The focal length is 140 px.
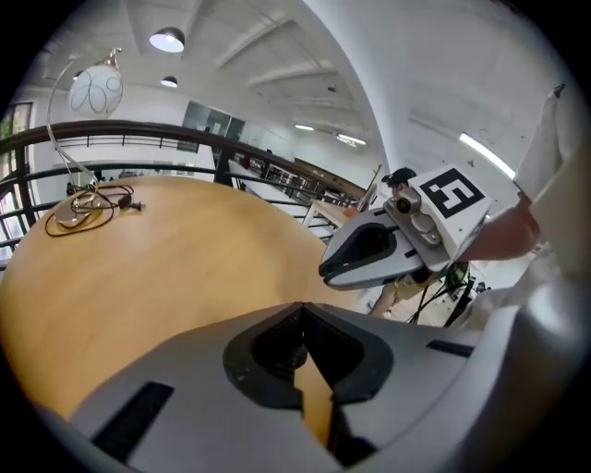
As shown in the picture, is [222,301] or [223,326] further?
[222,301]

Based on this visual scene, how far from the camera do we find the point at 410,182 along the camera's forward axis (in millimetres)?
131

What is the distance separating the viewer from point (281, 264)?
0.370 metres

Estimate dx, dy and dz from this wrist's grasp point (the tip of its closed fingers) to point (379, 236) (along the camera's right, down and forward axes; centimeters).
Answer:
(9.6, -5.3, 5.1)

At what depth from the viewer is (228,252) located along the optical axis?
1.042ft

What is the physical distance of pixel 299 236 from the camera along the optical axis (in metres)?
0.558

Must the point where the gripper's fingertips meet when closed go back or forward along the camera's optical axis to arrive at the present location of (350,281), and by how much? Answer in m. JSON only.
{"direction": "forward", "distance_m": 0.023}

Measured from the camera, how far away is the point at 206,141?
2.128ft

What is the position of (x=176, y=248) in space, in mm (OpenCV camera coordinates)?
(-267, 27, 251)

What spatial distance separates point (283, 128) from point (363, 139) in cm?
350.3

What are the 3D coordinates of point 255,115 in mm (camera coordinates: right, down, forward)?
(-1697, -4888, 4440)

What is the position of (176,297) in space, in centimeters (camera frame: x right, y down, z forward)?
(-19.9, 10.2, 17.6)

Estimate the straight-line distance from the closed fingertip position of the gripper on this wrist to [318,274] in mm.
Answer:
304

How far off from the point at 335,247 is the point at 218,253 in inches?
10.65

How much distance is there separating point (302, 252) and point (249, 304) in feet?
0.867

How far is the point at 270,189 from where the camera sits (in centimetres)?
414.3

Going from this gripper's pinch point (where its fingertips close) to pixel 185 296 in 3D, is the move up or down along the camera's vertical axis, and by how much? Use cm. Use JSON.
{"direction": "down", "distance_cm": 4.8}

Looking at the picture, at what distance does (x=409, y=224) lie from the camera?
130 mm

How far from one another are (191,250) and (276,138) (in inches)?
270.79

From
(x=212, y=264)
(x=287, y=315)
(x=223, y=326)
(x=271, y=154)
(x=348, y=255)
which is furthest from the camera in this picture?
(x=271, y=154)

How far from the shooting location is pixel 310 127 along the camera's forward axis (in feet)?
16.397

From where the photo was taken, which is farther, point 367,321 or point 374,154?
point 374,154

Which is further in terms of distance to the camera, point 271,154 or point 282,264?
point 271,154

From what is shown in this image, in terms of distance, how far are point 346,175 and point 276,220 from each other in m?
6.036

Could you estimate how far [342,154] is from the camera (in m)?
5.350

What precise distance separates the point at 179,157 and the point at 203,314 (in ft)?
20.268

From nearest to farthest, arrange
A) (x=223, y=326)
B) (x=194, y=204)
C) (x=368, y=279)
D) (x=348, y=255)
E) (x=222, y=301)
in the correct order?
(x=223, y=326) < (x=368, y=279) < (x=348, y=255) < (x=222, y=301) < (x=194, y=204)
